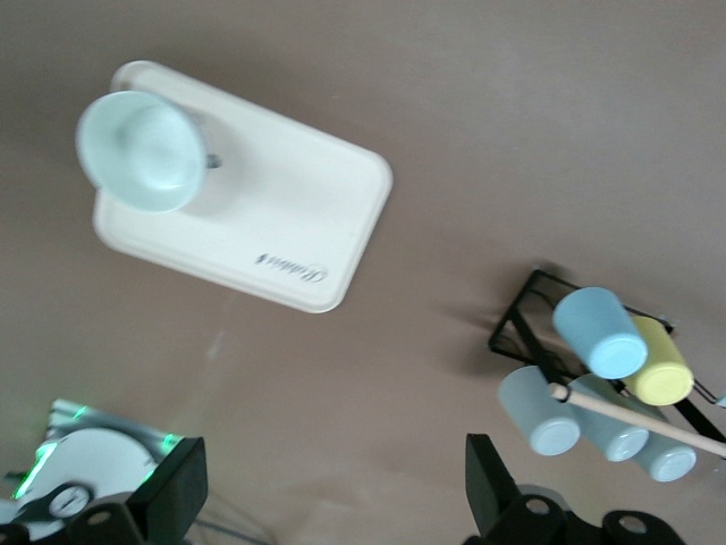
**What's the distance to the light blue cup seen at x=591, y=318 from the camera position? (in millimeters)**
about 459 millimeters

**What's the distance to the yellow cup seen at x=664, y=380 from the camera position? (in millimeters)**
about 449 millimeters

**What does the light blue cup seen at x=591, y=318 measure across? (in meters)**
about 0.066 meters

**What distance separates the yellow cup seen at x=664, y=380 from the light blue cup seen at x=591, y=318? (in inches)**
about 3.8 inches

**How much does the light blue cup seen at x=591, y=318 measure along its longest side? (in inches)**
about 4.0 inches

